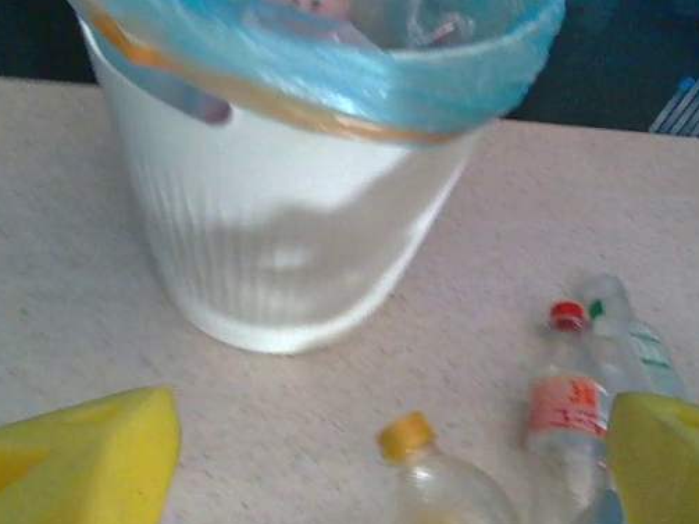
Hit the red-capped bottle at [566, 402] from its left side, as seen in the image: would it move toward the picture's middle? No.
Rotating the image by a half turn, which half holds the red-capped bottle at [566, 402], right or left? Left.
